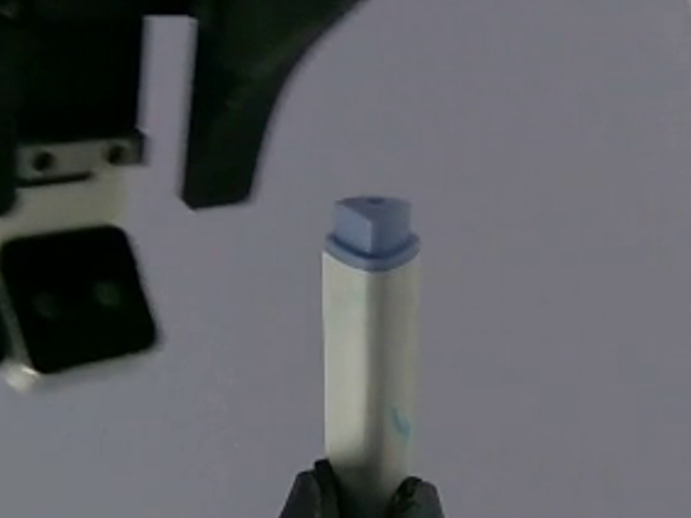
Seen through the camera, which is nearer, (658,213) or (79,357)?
(79,357)

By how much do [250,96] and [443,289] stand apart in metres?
0.513

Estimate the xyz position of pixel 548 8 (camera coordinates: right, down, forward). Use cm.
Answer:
(16.7, -20.2, 80.1)

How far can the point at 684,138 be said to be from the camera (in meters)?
0.730

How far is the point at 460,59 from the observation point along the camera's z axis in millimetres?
806

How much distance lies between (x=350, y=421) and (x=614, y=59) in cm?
69.6

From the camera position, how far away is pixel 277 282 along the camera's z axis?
0.773 meters

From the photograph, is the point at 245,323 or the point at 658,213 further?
the point at 245,323

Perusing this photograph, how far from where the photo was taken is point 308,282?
767mm

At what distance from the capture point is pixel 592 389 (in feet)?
2.235

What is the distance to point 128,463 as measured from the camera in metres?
0.745

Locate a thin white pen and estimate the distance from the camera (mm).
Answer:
(367,372), 126 mm

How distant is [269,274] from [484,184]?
18.5cm

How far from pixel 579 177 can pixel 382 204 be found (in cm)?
64.7

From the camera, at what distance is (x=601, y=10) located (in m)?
0.788

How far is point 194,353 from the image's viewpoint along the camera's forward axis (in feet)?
2.516

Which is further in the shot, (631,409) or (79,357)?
(631,409)

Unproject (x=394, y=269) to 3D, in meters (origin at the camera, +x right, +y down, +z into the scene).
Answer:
(0.006, 0.002, 0.120)
